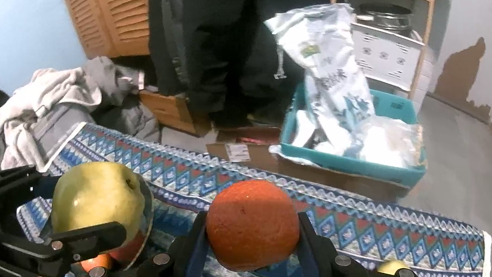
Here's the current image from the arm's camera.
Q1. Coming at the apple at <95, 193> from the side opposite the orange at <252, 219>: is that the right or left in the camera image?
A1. Left

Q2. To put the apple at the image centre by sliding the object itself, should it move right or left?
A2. Right

